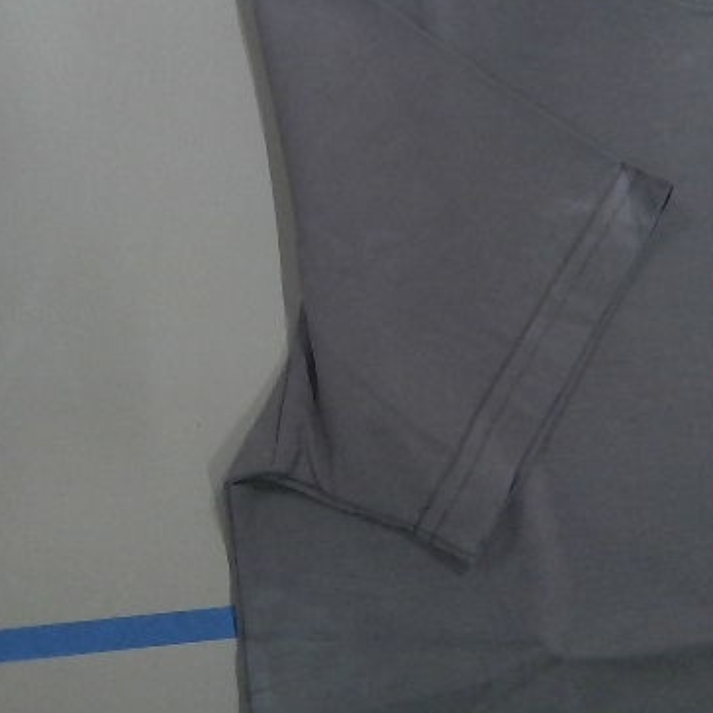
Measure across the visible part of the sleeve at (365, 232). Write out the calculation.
Physical size ≈ 19.3 cm
Edges: (236, 481), (458, 55)
Size in the image = √((458 - 236)² + (481 - 55)²) = 480 px
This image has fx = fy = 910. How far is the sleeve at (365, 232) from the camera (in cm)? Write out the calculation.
Distance = focal length · physical size / size in the image = 910 · 19.3 / 480 = 36.6 cm
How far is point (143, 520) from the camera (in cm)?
30.8
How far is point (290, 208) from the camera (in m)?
0.350
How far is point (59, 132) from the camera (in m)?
0.349
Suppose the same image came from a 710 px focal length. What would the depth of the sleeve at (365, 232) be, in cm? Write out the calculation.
Distance = focal length · physical size / size in the image = 710 · 19.3 / 480 = 28.5 cm
